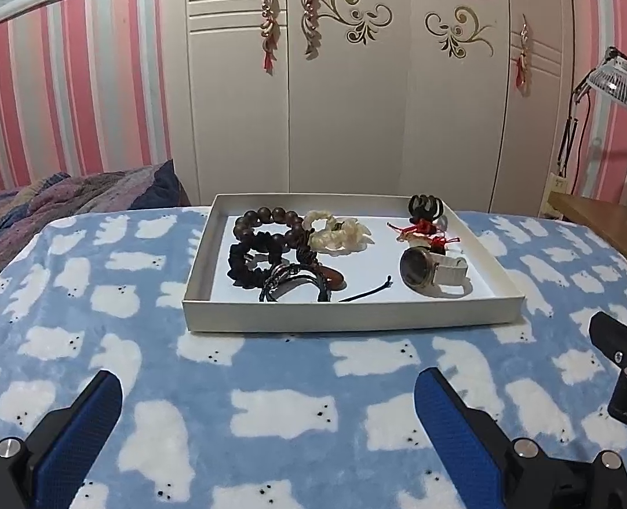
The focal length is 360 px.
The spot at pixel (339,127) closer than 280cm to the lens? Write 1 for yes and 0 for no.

1

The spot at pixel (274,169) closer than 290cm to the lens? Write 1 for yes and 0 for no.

1

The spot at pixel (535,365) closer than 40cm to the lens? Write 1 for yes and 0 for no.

1

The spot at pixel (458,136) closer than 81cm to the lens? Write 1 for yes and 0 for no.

0

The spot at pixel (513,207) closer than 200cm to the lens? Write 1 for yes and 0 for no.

1

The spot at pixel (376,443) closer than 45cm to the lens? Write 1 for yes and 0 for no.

1

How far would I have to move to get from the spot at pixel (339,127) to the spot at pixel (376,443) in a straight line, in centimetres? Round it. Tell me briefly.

Close to 108cm.

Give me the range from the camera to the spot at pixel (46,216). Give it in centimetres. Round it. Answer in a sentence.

I'd estimate 99cm.

